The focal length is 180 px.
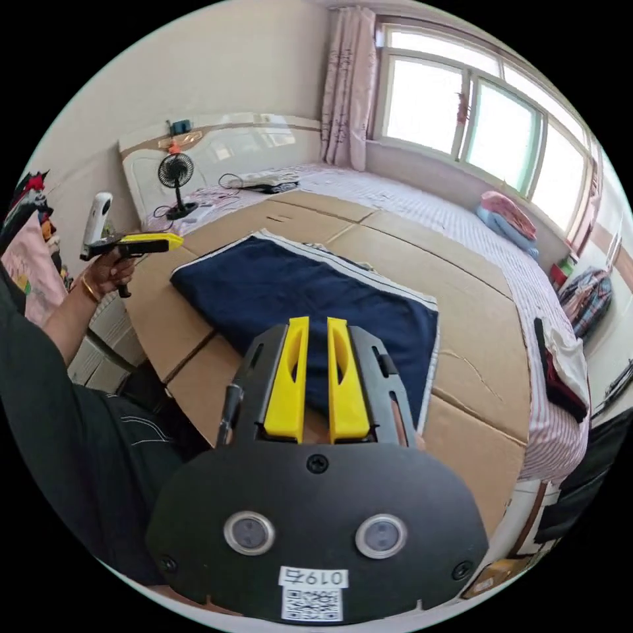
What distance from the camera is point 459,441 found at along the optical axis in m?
0.270

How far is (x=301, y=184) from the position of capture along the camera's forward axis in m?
1.442

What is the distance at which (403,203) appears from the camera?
134.7 centimetres

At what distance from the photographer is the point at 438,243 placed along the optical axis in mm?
803

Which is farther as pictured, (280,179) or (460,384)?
(280,179)

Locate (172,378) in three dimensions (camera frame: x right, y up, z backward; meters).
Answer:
(-0.340, -0.138, -0.337)

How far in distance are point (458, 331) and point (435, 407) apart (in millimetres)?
259

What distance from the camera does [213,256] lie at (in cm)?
56.3

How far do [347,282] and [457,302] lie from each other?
40.2 centimetres

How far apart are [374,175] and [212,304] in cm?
291.1

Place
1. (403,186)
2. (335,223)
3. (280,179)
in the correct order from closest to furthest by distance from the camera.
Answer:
(335,223) < (280,179) < (403,186)

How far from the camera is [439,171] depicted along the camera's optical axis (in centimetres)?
179.9

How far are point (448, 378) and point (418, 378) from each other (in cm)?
11.4

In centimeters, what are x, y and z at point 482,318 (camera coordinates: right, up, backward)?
(57.1, 0.4, -49.3)

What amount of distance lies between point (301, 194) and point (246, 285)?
1059 millimetres

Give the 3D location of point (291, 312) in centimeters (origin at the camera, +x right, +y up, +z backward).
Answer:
(-6.3, 1.4, -41.8)

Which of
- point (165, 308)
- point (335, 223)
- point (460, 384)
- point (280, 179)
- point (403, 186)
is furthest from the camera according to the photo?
point (403, 186)

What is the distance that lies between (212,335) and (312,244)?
1.488ft

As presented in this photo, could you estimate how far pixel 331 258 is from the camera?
56.2 centimetres

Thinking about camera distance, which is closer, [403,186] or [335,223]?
[335,223]

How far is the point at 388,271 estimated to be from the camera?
59.8 centimetres

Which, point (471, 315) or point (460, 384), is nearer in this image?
point (460, 384)

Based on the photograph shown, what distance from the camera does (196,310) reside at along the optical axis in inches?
17.69
